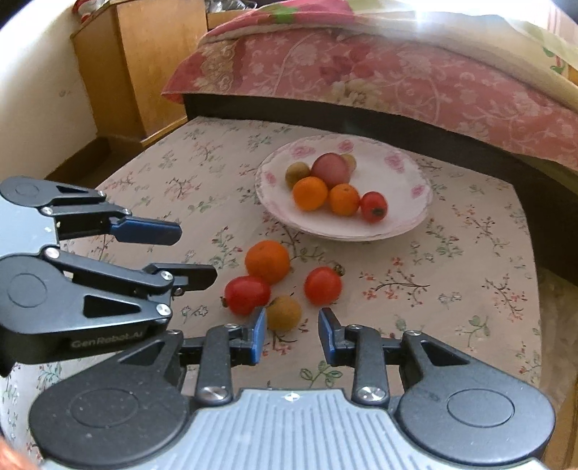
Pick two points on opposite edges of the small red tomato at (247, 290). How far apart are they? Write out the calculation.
Actual size ≈ 3.1 cm
Edge pixels: (239, 315), (253, 276)
Size in pixels = √((253 − 239)² + (315 − 276)²) = 41 px
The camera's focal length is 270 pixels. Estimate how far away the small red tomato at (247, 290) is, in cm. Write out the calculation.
Depth = focal length × actual size / size in pixels = 270 × 3.1 / 41 = 20.4 cm
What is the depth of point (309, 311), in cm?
20.5
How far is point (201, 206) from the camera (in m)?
0.292
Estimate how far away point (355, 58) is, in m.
0.297
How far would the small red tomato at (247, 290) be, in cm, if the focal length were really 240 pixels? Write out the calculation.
Depth = focal length × actual size / size in pixels = 240 × 3.1 / 41 = 18.1 cm
